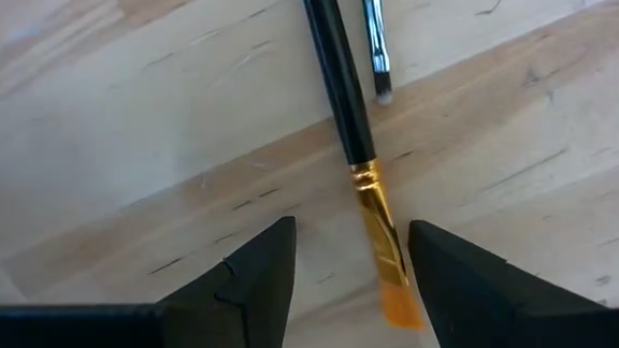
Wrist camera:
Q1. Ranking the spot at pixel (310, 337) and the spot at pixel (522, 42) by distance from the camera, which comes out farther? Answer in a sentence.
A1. Comparing the spot at pixel (522, 42) and the spot at pixel (310, 337), the more distant object is the spot at pixel (310, 337).

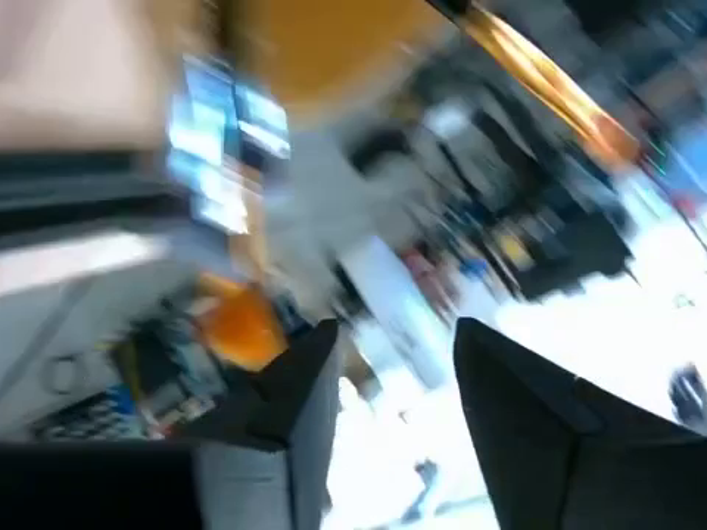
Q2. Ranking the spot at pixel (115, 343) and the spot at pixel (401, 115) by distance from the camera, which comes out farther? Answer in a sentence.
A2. Comparing the spot at pixel (401, 115) and the spot at pixel (115, 343), the more distant object is the spot at pixel (115, 343).

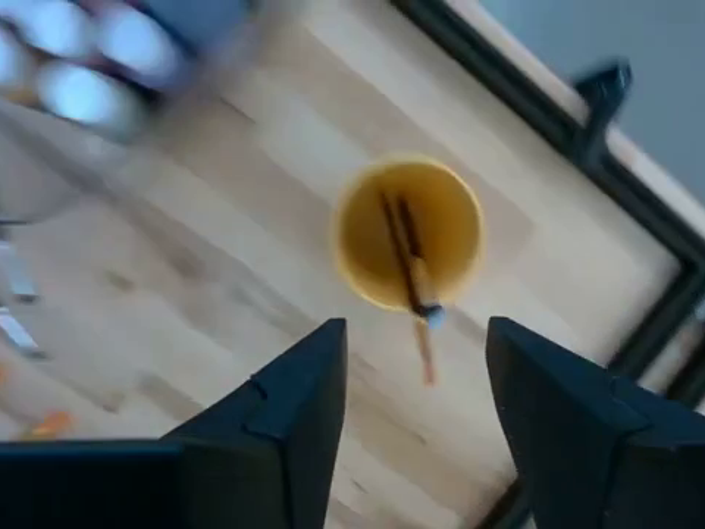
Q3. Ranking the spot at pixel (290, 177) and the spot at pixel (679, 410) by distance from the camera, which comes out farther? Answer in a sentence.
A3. Comparing the spot at pixel (679, 410) and the spot at pixel (290, 177), the more distant object is the spot at pixel (290, 177).

